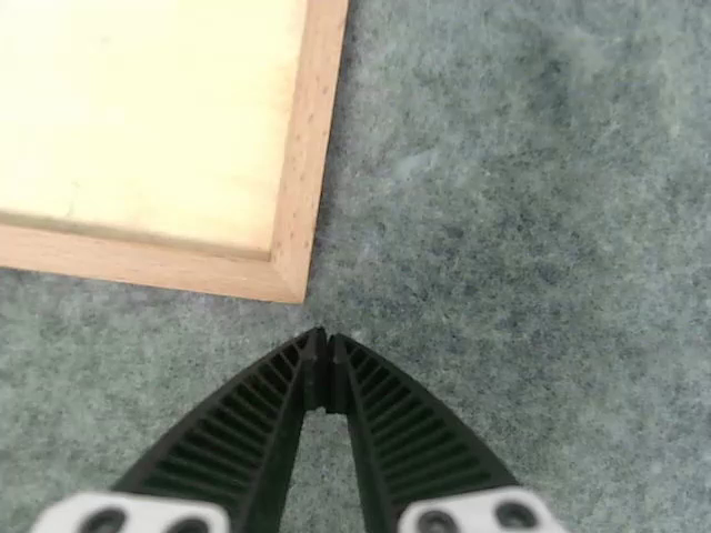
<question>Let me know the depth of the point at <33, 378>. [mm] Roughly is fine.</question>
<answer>125</answer>
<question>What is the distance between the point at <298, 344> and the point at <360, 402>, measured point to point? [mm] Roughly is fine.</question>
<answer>26</answer>
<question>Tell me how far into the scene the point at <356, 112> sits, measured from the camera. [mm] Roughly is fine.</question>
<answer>139</answer>
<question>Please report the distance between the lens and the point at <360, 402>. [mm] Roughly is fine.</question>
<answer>102</answer>
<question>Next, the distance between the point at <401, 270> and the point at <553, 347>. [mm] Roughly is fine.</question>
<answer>53</answer>
